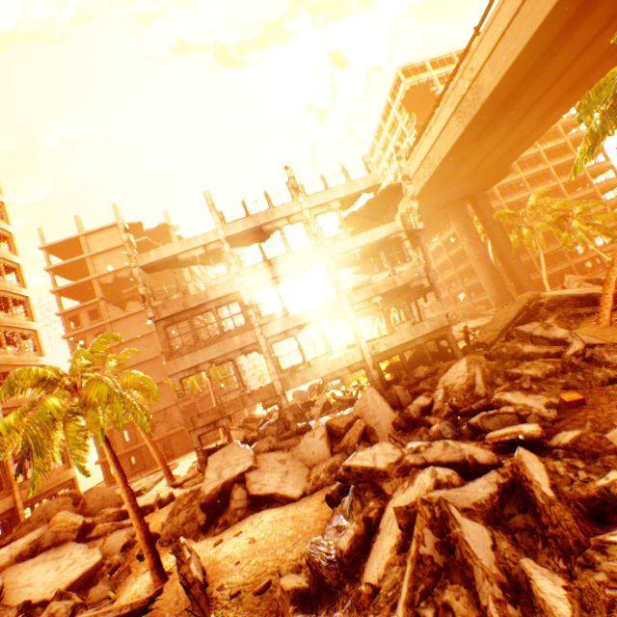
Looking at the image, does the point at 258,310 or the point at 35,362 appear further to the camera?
the point at 35,362

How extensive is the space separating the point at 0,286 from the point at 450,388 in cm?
3135

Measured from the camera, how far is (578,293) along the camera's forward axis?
16266 millimetres

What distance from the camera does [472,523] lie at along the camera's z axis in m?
4.50

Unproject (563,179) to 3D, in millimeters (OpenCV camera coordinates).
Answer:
(39158, -19764, 47375)

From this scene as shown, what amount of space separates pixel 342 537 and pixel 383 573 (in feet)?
4.99

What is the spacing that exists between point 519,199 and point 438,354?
41.1m

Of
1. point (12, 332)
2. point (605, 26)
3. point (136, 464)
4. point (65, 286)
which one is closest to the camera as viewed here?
point (605, 26)

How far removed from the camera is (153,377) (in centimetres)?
3791

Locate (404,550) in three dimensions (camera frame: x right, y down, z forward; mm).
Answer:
(1535, 3881, 4938)

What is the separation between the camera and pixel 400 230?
18.1m

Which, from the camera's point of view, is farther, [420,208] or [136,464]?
[136,464]

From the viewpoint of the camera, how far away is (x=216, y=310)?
55.4 ft

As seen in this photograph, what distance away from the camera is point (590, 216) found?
85.8 feet

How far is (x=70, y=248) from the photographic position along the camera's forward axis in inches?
1655

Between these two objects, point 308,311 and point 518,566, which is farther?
point 308,311

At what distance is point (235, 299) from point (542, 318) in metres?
17.8

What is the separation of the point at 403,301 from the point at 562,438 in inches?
449

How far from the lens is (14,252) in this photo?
1032 inches

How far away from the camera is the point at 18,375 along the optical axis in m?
9.60

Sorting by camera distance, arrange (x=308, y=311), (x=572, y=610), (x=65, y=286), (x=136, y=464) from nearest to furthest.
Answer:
(x=572, y=610) < (x=308, y=311) < (x=65, y=286) < (x=136, y=464)

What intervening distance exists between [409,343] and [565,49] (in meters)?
19.9

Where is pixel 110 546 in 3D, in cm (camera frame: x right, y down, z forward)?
(-872, 1047, 1359)
